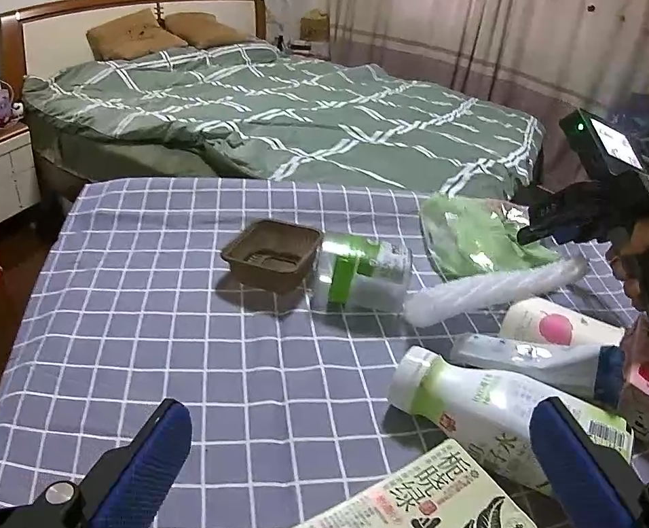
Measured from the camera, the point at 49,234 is 62.9 inches away.
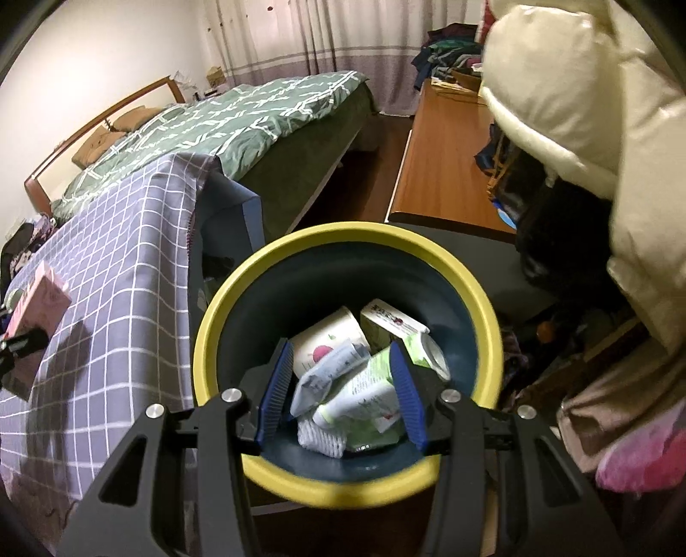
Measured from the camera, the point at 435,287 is 9.1 inches away.
